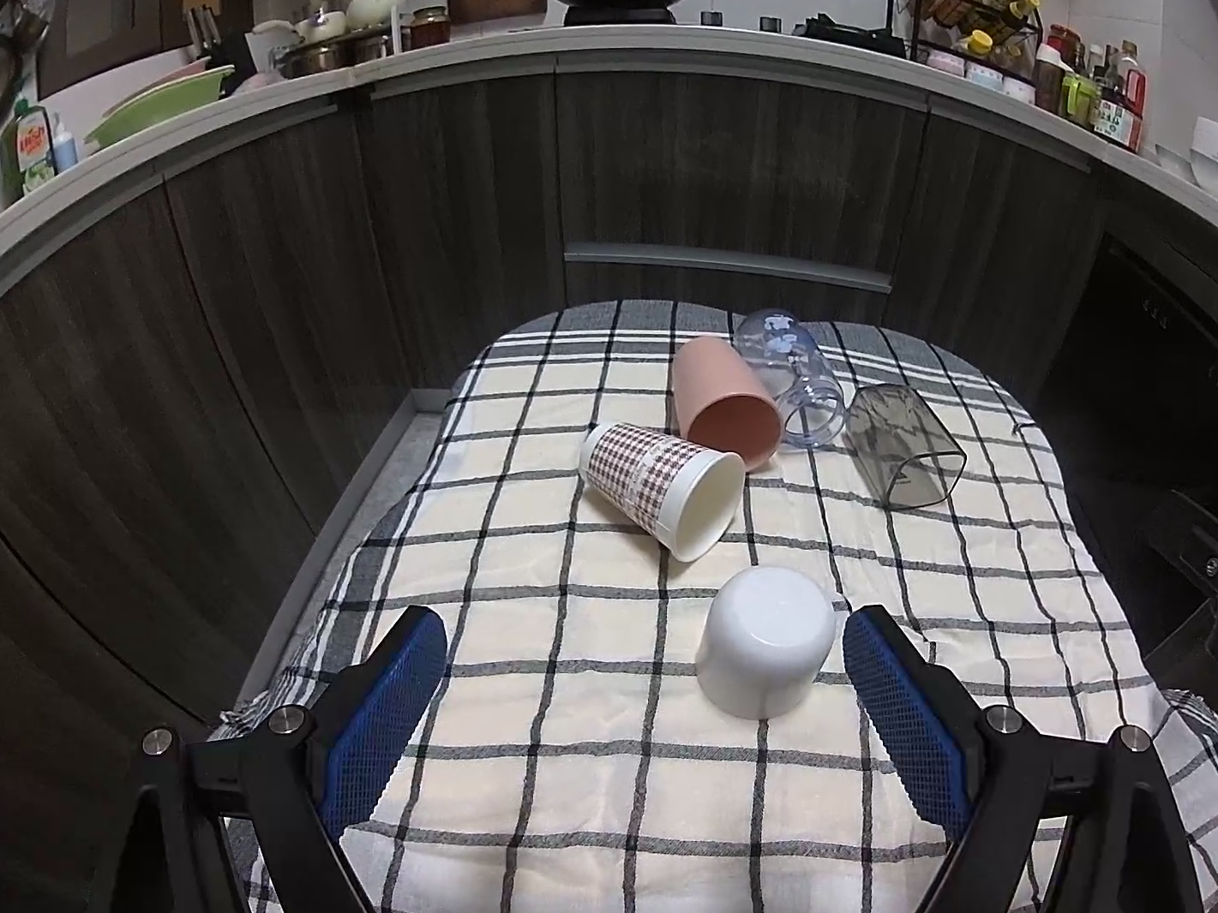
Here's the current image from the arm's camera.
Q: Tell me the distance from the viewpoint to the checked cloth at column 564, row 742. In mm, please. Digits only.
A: 249
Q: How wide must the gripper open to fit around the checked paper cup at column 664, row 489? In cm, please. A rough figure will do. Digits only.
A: 6
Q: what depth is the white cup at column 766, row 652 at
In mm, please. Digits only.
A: 226
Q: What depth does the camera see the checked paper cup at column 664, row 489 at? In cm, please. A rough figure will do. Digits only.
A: 31
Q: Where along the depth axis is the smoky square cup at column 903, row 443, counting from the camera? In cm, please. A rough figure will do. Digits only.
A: 35
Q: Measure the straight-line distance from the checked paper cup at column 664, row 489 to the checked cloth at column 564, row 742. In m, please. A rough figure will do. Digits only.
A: 0.15
